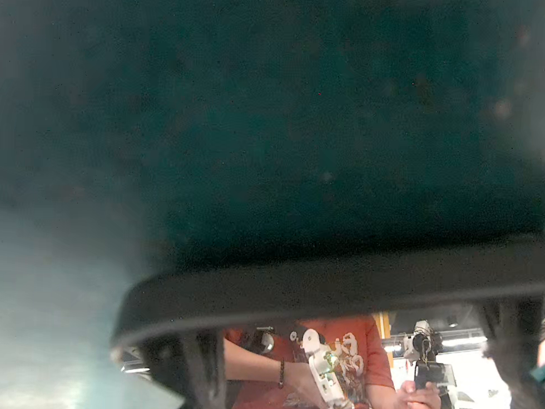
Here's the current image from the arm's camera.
[request] Camera distance of the spot at pixel column 276, row 225, in inches? Leave out the unit.
[reply] 2.0
[request] Camera distance of the spot at pixel column 180, row 264, in inches? Leave out the unit.
[reply] 2.3
[request] Camera distance of the spot at pixel column 508, row 380, in inches? Leave out the unit.
[reply] 3.1
[request] Camera distance of the spot at pixel column 522, row 87, in inches? Leave out the unit.
[reply] 1.2
[request] Camera distance of the spot at pixel column 17, row 278, in inches? Leave out the unit.
[reply] 2.4
[request] Camera distance of the spot at pixel column 152, row 259, in inches? Leave out the unit.
[reply] 2.3
[request] I'd like the distance from the camera to the spot at pixel column 380, row 186. [inches] Leave out the unit.
[reply] 1.7
[request] how far between the spot at pixel column 508, row 380 and the spot at pixel column 380, row 186
[inches] Leave out the unit.
[reply] 2.7
